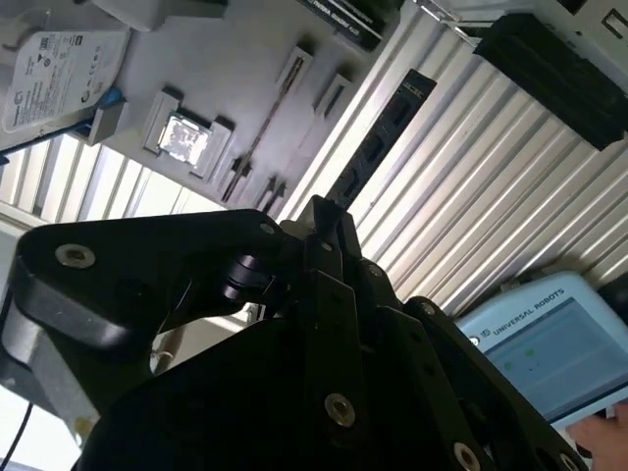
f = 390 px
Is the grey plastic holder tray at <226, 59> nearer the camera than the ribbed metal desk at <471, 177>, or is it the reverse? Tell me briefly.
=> Should be the grey plastic holder tray.
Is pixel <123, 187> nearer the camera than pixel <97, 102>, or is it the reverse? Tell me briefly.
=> Should be pixel <97, 102>.
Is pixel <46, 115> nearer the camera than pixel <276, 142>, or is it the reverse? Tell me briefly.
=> Should be pixel <46, 115>.
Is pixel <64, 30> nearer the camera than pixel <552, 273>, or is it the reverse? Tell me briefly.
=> Should be pixel <64, 30>.
